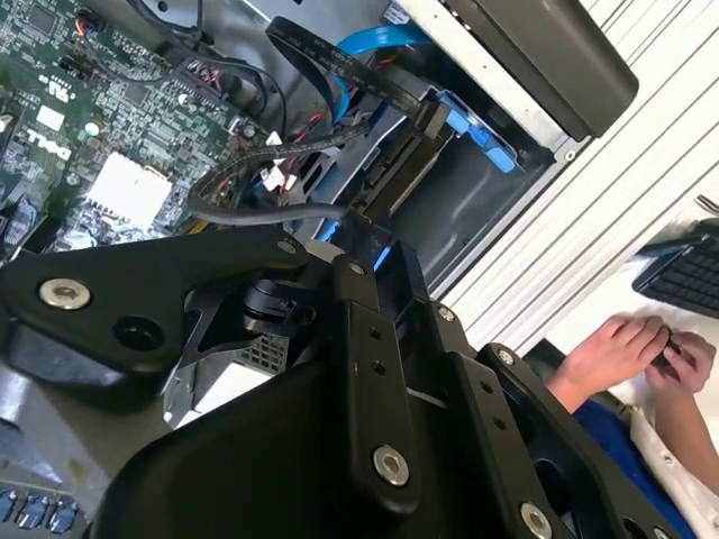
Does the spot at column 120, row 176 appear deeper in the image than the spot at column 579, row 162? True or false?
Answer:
False.
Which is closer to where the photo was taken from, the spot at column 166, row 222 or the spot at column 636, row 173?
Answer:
spot at column 166, row 222
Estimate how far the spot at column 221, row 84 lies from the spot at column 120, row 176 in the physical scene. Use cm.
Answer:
9.7
